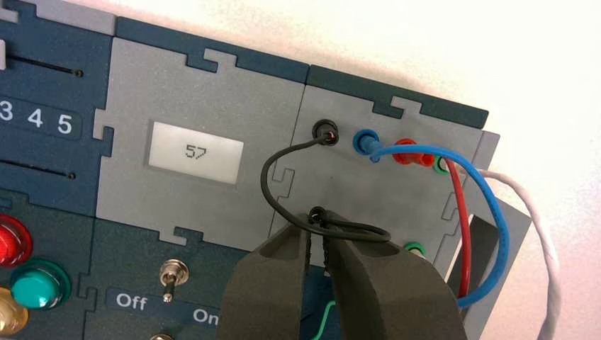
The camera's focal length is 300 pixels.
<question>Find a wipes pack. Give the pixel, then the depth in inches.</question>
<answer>No wipes pack visible.</answer>
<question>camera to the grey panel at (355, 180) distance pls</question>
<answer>6.6 inches.</answer>
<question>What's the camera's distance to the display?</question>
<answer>6.5 inches.</answer>
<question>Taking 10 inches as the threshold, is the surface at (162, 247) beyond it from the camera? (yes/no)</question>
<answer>No.</answer>
